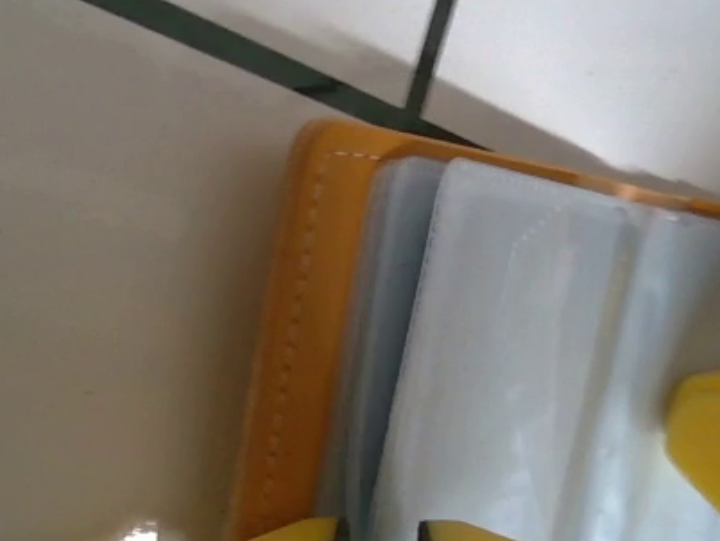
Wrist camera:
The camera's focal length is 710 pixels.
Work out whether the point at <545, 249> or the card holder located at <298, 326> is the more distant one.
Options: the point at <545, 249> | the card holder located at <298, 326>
the point at <545, 249>
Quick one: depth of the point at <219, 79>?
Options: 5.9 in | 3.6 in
3.6 in
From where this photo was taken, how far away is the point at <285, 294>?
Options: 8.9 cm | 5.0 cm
8.9 cm
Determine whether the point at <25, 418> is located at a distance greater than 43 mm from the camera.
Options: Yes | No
Yes
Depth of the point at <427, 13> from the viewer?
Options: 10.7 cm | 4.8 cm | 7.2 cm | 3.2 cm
10.7 cm
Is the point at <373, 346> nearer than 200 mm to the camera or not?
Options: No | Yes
Yes
